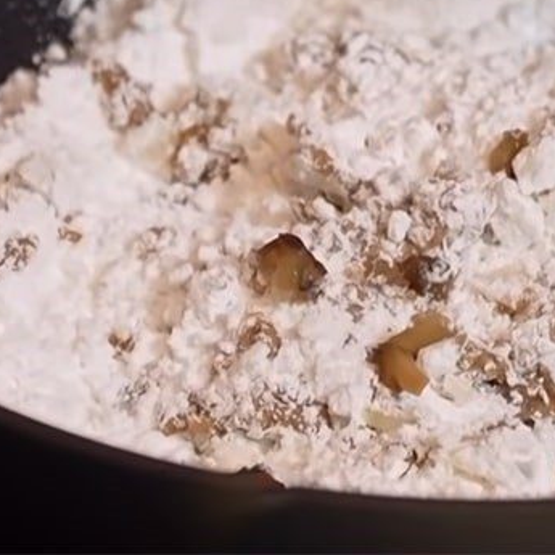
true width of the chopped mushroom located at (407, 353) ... 0.8 cm
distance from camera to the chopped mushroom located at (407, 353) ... 43.5 cm
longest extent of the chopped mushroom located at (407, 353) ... 1.4 cm
